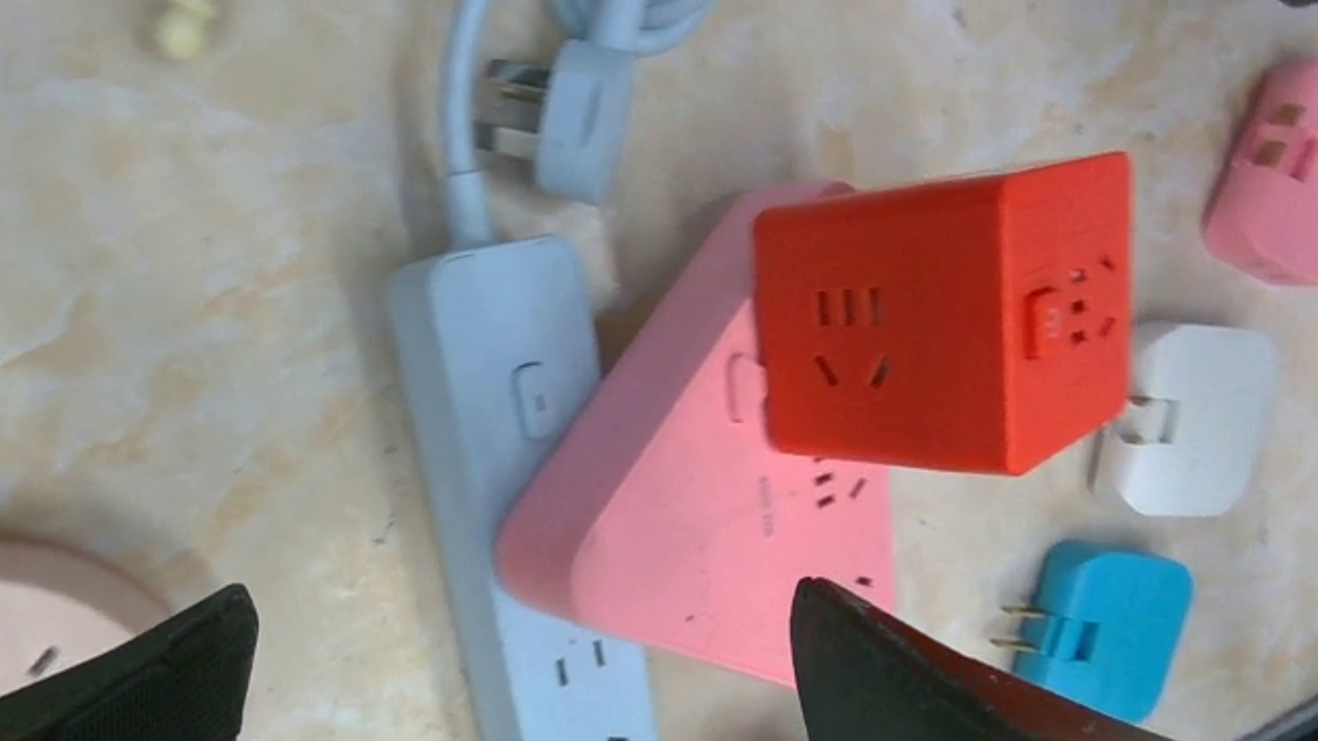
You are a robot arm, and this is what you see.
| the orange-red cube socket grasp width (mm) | 80 |
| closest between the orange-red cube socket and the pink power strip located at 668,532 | orange-red cube socket |
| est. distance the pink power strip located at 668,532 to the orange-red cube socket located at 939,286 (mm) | 77 |
